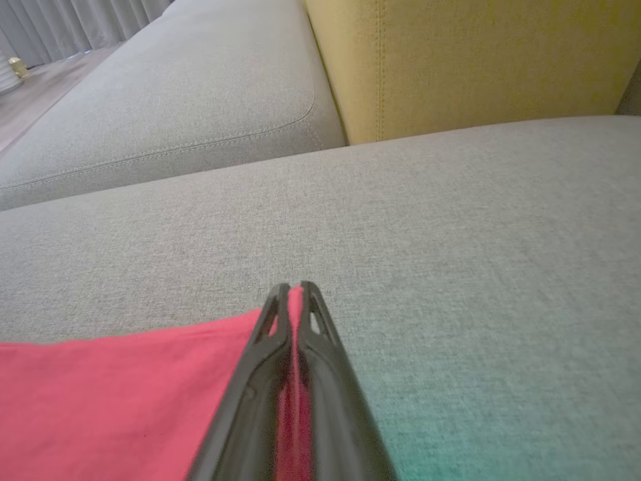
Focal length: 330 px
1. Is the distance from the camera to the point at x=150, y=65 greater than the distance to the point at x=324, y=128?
Yes.
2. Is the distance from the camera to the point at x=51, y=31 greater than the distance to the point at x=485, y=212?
Yes.
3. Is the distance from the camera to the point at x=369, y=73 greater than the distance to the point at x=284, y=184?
Yes.
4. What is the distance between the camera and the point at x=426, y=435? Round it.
About 5 inches from the camera.
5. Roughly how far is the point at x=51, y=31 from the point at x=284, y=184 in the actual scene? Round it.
My estimate is 165 inches.
